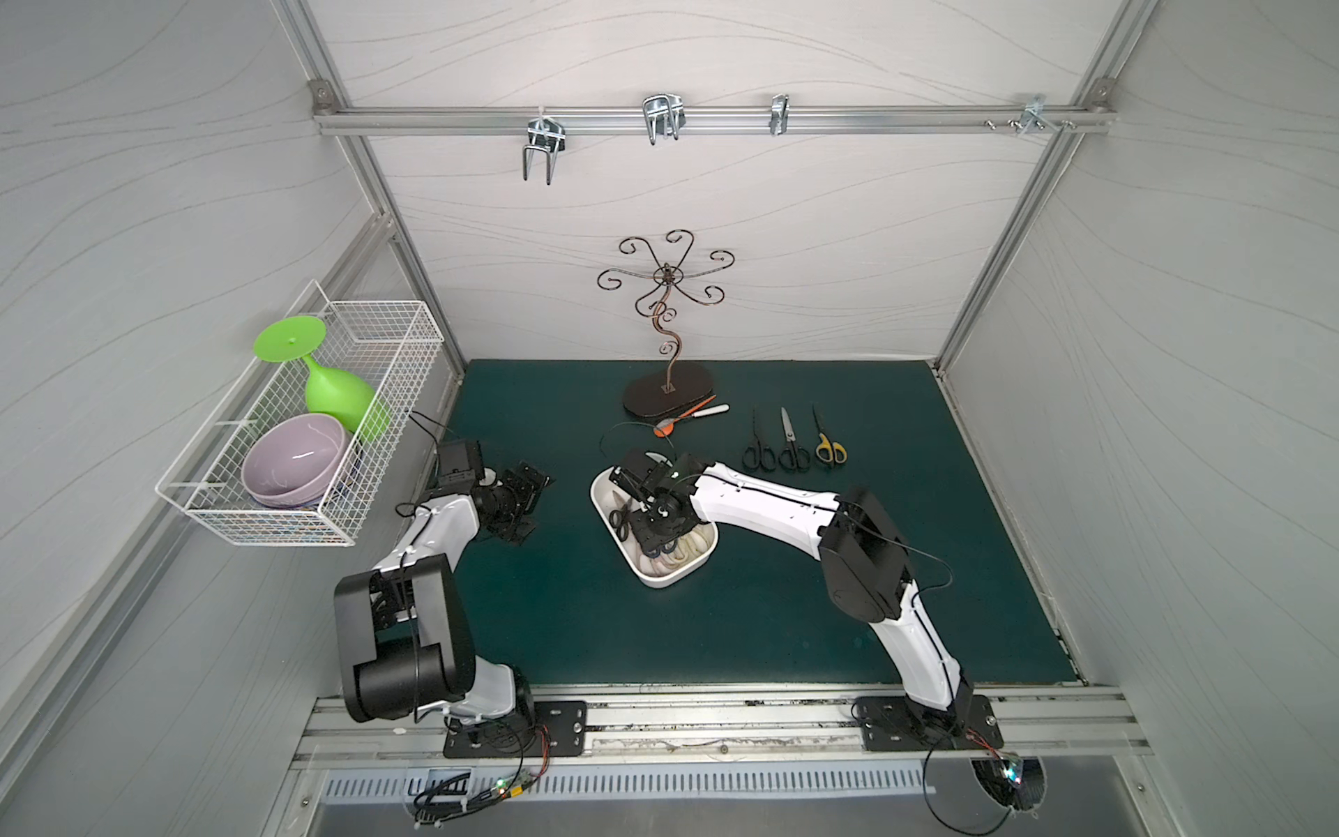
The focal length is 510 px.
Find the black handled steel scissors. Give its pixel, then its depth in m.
(796, 457), 1.058 m
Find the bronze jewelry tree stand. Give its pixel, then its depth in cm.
(672, 389), 116.9 cm
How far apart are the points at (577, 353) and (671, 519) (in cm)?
67.8
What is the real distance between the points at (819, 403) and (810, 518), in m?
0.647
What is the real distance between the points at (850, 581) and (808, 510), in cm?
8.2
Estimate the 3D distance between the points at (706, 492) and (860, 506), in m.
0.183
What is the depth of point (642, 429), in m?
1.118
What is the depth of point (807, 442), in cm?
108.7
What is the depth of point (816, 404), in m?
1.171
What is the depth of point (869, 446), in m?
1.081
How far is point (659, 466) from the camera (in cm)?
73.1
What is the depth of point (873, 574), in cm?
53.6
